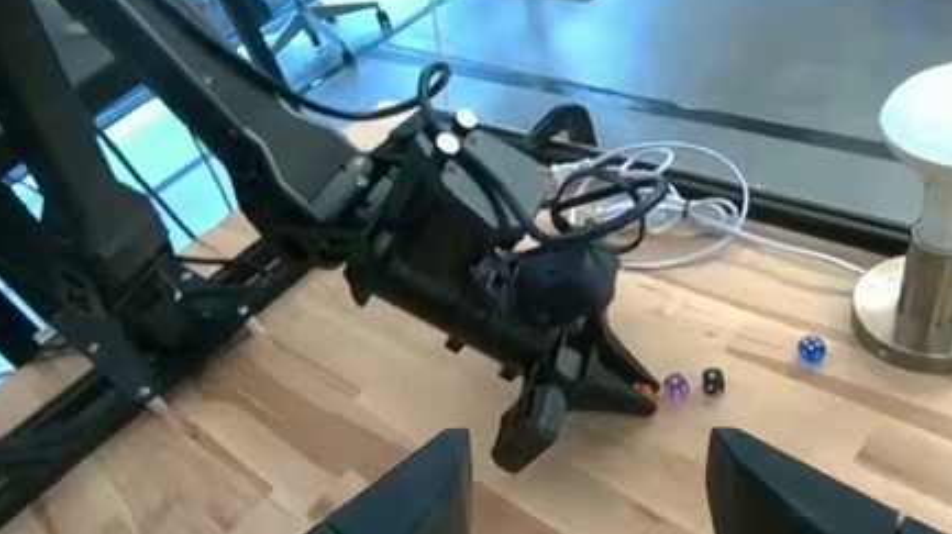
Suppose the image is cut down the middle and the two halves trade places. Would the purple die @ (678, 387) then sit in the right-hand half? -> no
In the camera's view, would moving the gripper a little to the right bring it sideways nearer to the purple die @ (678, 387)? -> yes
